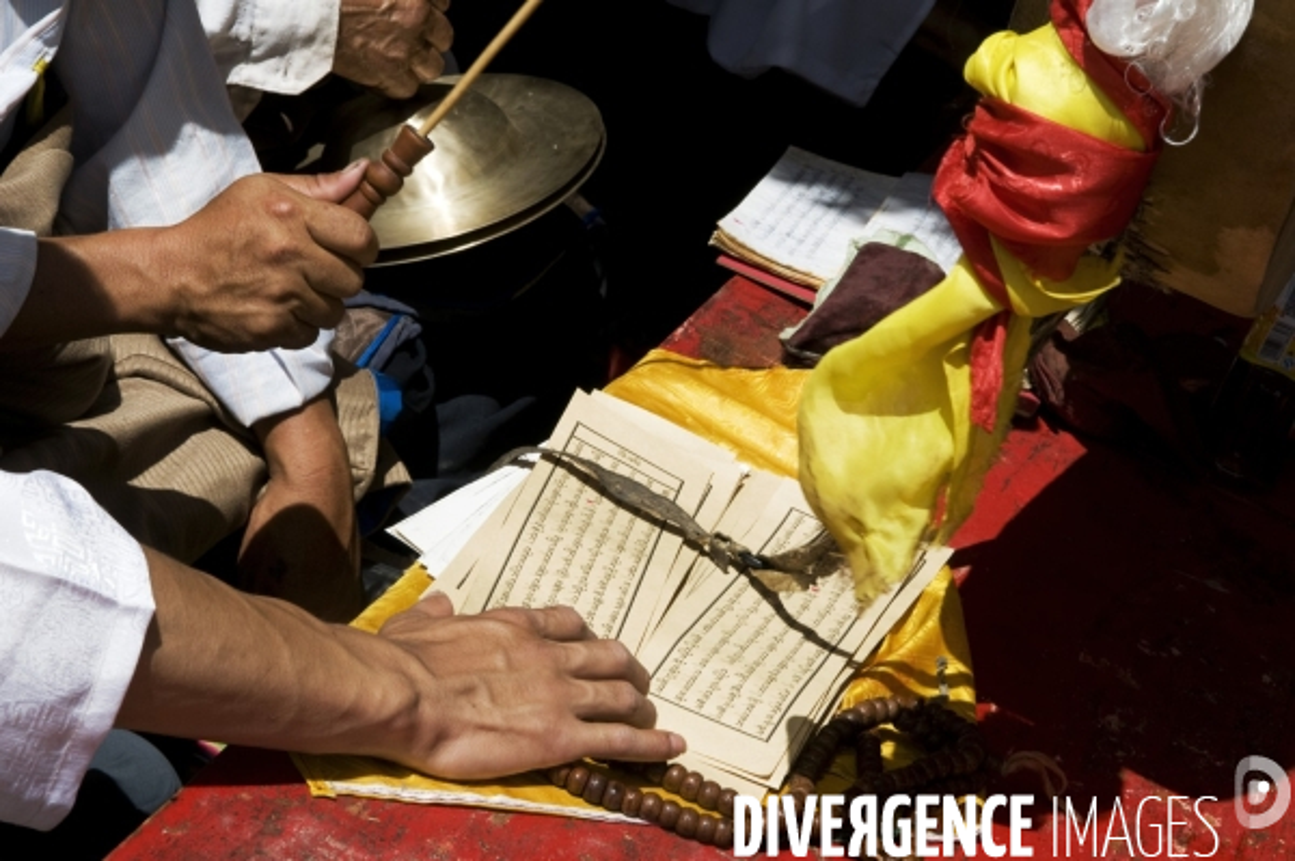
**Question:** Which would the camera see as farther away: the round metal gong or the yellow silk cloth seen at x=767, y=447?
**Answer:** The round metal gong.

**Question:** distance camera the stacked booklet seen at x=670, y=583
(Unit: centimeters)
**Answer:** 109.9 centimeters.

